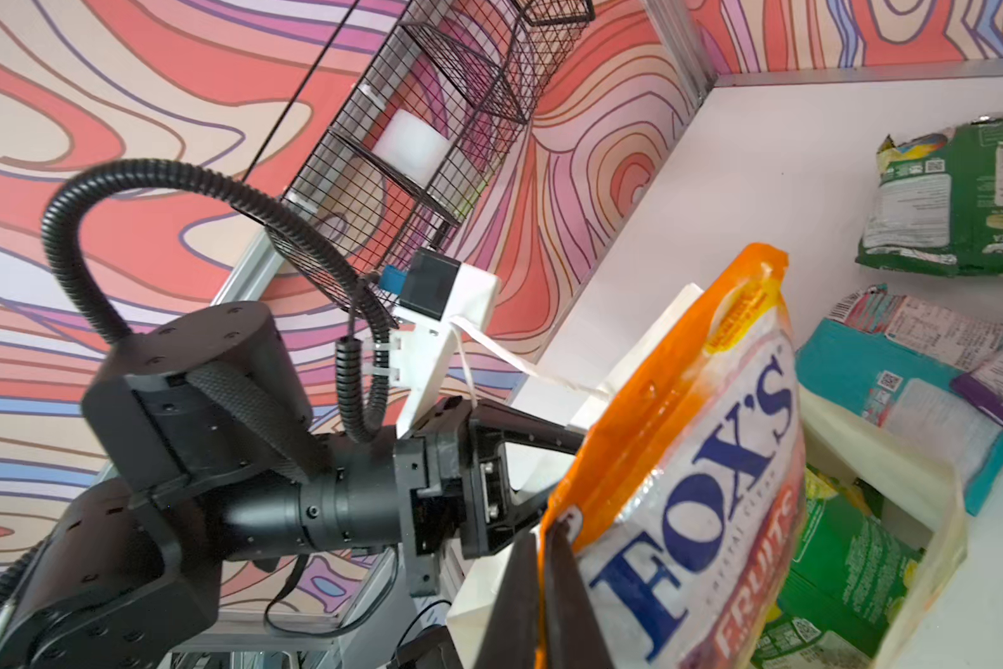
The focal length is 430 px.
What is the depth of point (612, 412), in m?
0.096
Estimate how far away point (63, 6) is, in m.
0.346
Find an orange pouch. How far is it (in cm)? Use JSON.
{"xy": [669, 472], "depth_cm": 9.6}
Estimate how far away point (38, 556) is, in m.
0.202
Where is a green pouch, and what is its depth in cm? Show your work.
Location: (974, 207)
Endpoints: (957, 127), (975, 274)
Apparent span = sqrt((975 - 957)^2 + (274 - 127)^2) = 148 px
Physical span: about 13.2 cm
Depth = focal length * physical span / apparent span = 430 * 13.2 / 148 = 38.4 cm
